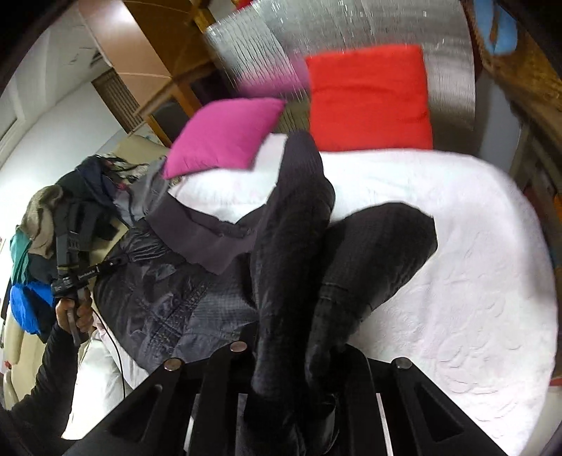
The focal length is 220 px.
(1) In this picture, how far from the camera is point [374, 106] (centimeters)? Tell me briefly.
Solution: The z-distance from the camera to point [374, 106] is 49.2 centimeters.
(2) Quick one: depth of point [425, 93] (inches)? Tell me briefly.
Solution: In camera coordinates, point [425, 93] has a depth of 15.9 inches.
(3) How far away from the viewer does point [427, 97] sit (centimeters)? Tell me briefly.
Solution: The camera is separated from point [427, 97] by 41.0 centimeters.
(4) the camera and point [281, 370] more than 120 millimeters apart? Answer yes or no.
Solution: no
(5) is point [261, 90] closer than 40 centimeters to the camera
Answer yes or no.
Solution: no
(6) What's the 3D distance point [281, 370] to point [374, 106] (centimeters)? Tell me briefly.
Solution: Point [281, 370] and point [374, 106] sit about 67.3 centimeters from each other.
